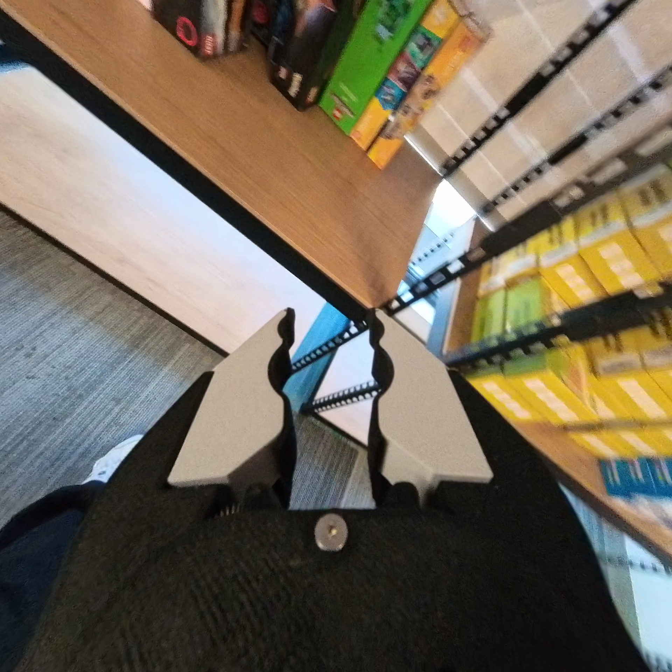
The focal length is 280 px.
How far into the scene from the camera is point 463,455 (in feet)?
0.220

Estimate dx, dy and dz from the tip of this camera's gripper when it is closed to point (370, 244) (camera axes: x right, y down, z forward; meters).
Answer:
(0.069, -0.168, 0.404)

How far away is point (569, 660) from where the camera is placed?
0.037m

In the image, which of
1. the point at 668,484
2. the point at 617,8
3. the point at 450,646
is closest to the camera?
the point at 450,646

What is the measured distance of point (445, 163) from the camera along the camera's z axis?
0.815 meters

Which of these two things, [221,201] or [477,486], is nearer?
[477,486]

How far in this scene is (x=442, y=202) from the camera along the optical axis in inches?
35.78

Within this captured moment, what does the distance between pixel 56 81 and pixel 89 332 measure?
0.635 m

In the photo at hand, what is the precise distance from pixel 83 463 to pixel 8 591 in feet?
1.460

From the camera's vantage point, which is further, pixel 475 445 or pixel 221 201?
pixel 221 201

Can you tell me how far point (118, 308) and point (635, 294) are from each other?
1164 millimetres

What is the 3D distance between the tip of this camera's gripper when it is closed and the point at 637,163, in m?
0.302

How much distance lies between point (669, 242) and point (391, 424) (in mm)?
657

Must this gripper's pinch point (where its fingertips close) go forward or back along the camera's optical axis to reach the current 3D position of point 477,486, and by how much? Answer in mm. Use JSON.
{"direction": "back", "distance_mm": 92}

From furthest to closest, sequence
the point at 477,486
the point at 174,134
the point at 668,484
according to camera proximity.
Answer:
1. the point at 668,484
2. the point at 174,134
3. the point at 477,486

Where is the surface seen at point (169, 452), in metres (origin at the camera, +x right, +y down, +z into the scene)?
(-0.040, 0.028, 0.068)

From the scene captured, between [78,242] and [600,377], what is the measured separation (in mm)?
1322

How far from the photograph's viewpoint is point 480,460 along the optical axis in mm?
66

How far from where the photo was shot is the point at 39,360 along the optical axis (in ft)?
2.447

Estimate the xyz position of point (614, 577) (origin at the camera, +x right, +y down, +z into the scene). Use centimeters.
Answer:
(168.3, 145.9, 170.2)

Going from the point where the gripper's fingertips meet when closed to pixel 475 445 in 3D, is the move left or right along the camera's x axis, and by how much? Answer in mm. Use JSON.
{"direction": "right", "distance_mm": 36}

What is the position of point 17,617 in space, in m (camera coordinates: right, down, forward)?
(-0.377, 0.333, 0.334)

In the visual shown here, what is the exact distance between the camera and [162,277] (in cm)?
88.8

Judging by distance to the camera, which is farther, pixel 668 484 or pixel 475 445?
pixel 668 484

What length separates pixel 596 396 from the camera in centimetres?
58.8

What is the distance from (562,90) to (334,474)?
125.3cm

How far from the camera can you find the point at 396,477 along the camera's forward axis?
7.1 centimetres
